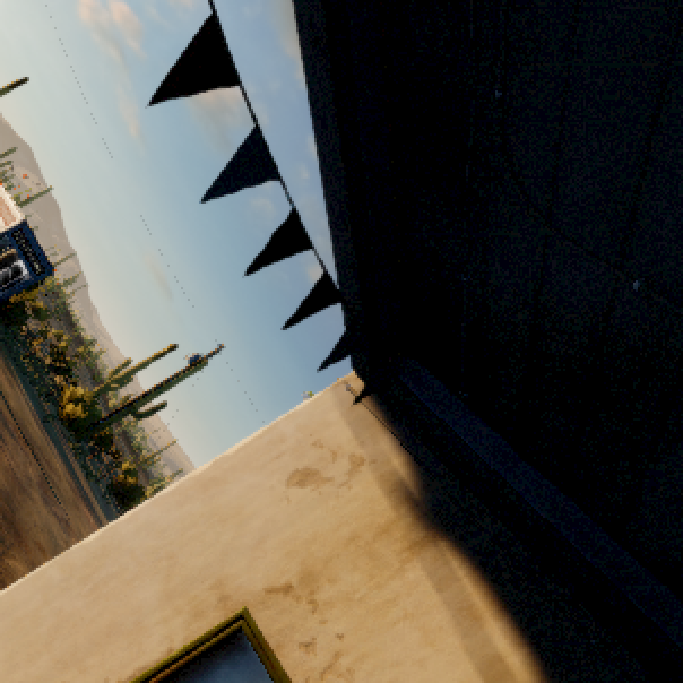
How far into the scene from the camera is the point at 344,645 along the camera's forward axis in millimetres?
3963

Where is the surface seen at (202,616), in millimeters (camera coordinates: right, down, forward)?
(-829, 1591, 4095)

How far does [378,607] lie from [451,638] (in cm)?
39

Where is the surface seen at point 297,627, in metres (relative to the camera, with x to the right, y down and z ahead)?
(-0.28, 1.59, 4.03)

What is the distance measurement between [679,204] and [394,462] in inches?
99.4

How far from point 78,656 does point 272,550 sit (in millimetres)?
1295

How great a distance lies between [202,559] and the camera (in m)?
4.31

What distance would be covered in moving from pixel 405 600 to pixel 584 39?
2.90m

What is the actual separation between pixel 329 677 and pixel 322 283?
6.76 ft

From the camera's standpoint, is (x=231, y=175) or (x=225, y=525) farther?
(x=225, y=525)

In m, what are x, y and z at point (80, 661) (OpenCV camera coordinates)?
(-1.53, 1.86, 3.96)

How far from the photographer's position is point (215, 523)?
446cm

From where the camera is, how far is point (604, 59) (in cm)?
244

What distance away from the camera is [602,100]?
2.54 m

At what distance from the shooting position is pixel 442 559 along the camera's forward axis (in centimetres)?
423

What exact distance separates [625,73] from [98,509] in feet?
92.8

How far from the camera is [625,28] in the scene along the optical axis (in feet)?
7.64

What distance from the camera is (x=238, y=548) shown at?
4.35 meters

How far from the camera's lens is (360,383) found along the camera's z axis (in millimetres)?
5051
